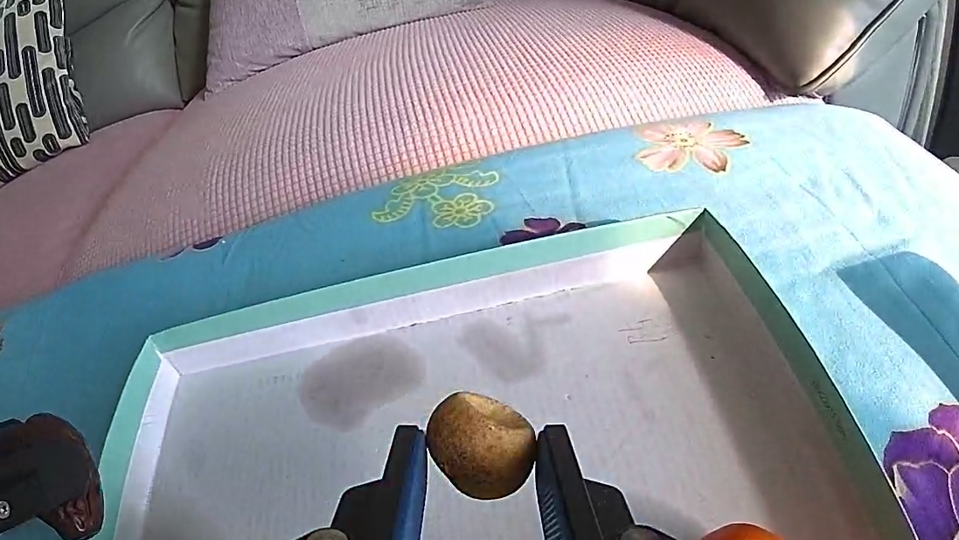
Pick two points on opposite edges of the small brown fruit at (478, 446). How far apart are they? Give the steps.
True size ≈ 2.3 cm
Opposite edges: (458, 490), (499, 403)
Size in the image = sqrt((499 - 458)^2 + (490 - 403)^2) = 96 px
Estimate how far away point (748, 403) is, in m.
0.191
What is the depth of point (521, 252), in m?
0.240
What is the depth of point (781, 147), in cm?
31.3
